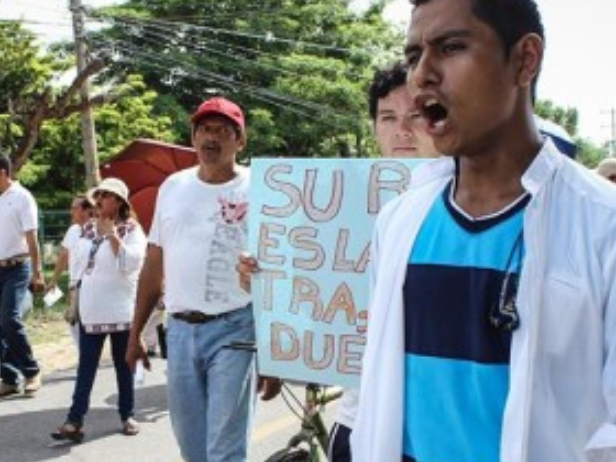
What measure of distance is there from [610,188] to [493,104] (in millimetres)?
248

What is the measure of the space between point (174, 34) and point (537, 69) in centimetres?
3328

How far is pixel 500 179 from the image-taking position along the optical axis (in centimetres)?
186

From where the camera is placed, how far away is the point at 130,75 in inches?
1311

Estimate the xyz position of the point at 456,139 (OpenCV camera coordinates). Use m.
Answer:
(0.26, -0.16, 1.85)

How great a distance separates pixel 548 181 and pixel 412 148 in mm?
1938

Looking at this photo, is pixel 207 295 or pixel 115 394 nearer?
pixel 207 295

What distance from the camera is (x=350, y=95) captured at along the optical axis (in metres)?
34.8

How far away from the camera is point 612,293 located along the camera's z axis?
1640 mm

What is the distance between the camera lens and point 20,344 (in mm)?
8731

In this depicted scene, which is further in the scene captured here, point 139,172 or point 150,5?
point 150,5

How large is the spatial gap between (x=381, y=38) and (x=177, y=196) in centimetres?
3469

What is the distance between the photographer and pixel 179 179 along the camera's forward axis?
15.0ft

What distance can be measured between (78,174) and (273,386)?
25488 millimetres

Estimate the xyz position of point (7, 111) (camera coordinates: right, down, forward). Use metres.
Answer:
(-7.39, -2.95, 25.32)

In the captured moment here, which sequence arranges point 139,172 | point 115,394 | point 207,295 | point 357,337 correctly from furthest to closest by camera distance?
1. point 139,172
2. point 115,394
3. point 207,295
4. point 357,337

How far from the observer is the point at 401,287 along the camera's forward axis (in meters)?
1.87

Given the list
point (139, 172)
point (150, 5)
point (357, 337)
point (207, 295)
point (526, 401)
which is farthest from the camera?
point (150, 5)

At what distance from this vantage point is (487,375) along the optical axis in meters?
1.73

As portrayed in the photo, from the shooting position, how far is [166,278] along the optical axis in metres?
4.57

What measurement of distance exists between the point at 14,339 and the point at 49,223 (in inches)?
579

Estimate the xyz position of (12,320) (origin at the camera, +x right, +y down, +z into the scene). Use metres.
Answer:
(-2.55, 0.77, 8.78)

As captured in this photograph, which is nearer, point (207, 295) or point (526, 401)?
point (526, 401)
